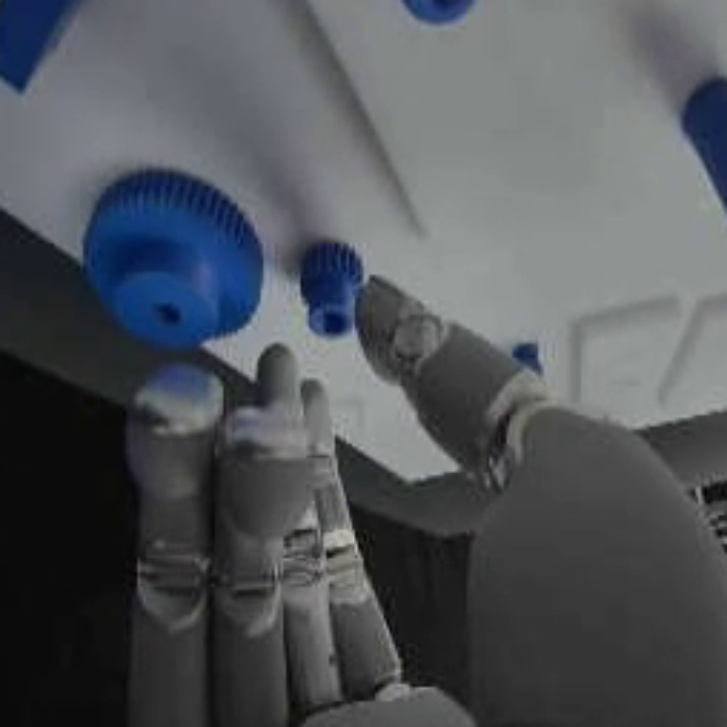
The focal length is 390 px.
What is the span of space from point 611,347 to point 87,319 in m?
0.247

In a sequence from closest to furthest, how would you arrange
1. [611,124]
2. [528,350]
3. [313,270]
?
[611,124], [313,270], [528,350]

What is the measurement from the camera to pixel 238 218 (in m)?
0.117

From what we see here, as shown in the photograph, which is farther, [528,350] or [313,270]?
[528,350]

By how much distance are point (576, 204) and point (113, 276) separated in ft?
0.488

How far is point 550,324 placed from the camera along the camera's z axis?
0.168 metres

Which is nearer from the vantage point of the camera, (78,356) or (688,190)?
(688,190)

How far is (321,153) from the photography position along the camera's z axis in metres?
0.107

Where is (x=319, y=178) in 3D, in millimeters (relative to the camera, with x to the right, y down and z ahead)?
(-14, -44, 113)

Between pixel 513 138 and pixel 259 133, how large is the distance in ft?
0.224

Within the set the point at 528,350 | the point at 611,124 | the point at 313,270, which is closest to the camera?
the point at 611,124

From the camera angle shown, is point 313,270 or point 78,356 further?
point 78,356

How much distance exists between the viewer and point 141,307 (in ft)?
0.380

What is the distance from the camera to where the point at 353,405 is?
232mm

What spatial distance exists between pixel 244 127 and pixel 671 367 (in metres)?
0.230

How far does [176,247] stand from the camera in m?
0.108

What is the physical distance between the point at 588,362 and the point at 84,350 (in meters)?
0.257

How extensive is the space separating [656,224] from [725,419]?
0.953 ft

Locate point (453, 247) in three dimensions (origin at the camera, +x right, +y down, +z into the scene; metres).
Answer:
(0.031, -0.034, 0.134)

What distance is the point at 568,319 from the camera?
0.163 meters

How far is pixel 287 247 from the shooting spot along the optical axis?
0.134 meters

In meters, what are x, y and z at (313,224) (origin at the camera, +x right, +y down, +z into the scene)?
(-0.017, -0.037, 0.127)

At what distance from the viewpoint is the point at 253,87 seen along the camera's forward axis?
0.296 ft
